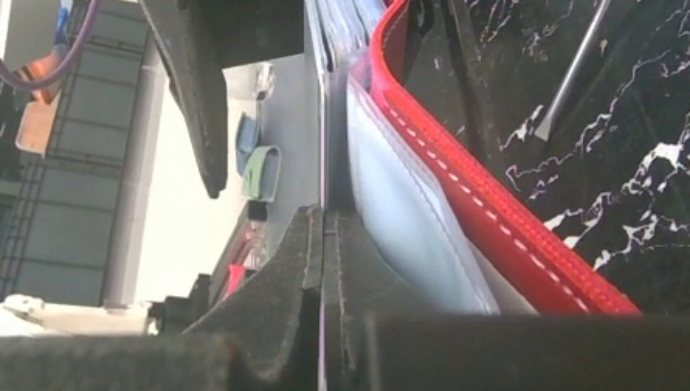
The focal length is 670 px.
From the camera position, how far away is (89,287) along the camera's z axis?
232.5 cm

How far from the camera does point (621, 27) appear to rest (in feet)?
1.039

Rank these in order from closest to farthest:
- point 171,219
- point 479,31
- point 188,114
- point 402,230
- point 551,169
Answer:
point 402,230 → point 188,114 → point 551,169 → point 479,31 → point 171,219

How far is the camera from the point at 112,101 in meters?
2.718

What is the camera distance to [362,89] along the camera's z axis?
0.399 feet

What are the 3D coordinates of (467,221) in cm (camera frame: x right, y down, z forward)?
(1.9, 0.4, 10.4)

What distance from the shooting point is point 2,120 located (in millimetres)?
2901

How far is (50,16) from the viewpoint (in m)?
1.177

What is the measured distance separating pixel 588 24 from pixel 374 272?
0.285 meters

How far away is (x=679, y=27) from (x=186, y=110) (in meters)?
0.211

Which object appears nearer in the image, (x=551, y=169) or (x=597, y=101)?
(x=597, y=101)

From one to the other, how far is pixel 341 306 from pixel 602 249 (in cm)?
25.4

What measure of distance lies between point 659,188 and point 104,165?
8.263ft

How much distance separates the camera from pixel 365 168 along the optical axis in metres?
0.118

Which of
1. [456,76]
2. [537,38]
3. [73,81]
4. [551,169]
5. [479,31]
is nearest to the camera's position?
[551,169]

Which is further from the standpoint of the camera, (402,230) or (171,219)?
(171,219)

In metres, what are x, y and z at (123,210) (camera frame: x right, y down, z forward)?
(-0.824, 0.051, 2.497)

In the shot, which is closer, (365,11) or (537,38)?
(365,11)

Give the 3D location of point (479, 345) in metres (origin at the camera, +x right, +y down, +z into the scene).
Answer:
(0.007, 0.007, 0.034)

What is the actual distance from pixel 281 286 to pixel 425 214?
0.026 meters

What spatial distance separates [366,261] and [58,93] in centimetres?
284.5

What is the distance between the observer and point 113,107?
2.704 metres

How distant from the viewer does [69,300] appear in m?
2.289
